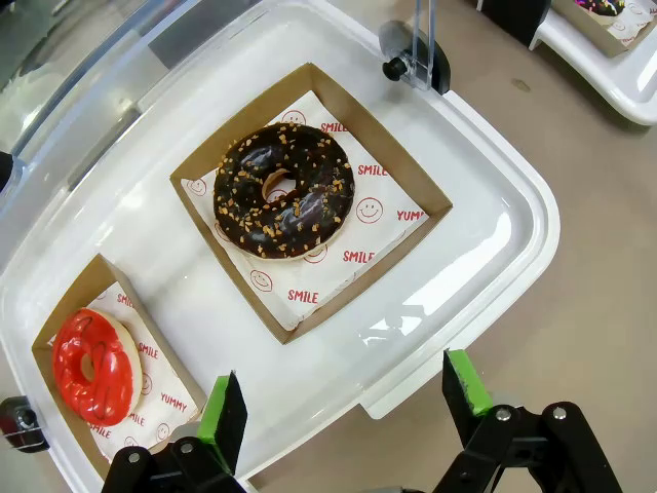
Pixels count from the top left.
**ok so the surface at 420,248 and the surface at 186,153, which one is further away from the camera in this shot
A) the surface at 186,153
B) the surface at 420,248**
A)

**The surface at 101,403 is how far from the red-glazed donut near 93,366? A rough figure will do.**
0.03 meters.

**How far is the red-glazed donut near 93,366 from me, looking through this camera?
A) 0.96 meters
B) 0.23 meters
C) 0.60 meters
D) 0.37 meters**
B)

